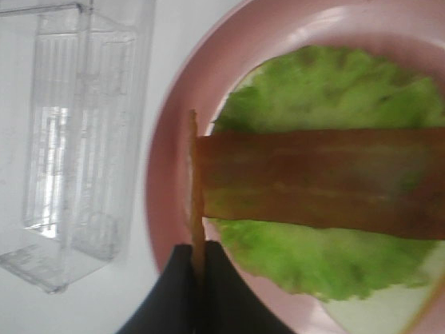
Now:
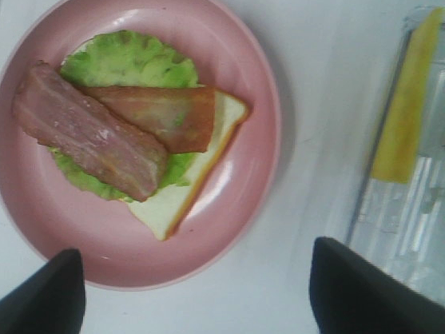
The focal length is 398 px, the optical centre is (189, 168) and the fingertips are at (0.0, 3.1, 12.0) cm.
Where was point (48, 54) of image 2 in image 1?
[204, 92]
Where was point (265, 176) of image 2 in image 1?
out of view
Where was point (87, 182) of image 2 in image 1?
[261, 265]
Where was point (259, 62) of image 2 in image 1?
out of view
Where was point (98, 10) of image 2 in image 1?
[269, 23]
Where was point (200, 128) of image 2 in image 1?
out of view
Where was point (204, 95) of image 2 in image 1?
out of view
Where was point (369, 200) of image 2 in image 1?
out of view
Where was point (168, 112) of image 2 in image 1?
[391, 167]
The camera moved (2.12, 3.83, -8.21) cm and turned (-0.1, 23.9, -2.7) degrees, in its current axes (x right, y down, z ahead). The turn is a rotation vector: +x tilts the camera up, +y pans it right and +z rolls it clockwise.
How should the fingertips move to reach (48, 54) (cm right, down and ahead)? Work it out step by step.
In image 1: (204, 92)
Lens distortion: small
With the camera's turn undone = (204, 92) rotated by (0.1, -23.9, 2.7) degrees = (34, 82)
Parallax in y = 82 - 54 = 28 px
Pixels from centre = 82 - 168 = -86 px
Depth = (focal length * move down - pixels from centre * move ahead) / parallax = (398 * 3.83 - (-86) * (-8.21)) / 28 = (1524.34 - 706.06) / 28 = 818.28 / 28 = 29.2 cm
Right of the camera ~ -10.2 cm
Down from the camera ~ -8.2 cm
From the fingertips = (right, down, depth) - fingertips = (-10.2, -8.2, 29.2) - (0.0, 3.1, 12.0) = (-10.2, -11.3, 17.2) cm
If I closed now, would that point be between the fingertips? no
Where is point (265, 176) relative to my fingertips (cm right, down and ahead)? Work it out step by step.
In image 1: out of view, so can't triangulate
Depth ~ 25.2 cm
Right of the camera = (x - centre x) * depth / focal length = (265 - 189) * 25.2 / 398 = 4.8 cm
Down from the camera = (y - centre y) * depth / focal length = (176 - 168) * 25.2 / 398 = 0.5 cm
From the fingertips = (right, down, depth) - fingertips = (4.8, 0.5, 25.2) - (0.0, 3.1, 12.0) = (4.8, -2.6, 13.2) cm
If I closed now, would that point be between the fingertips? no
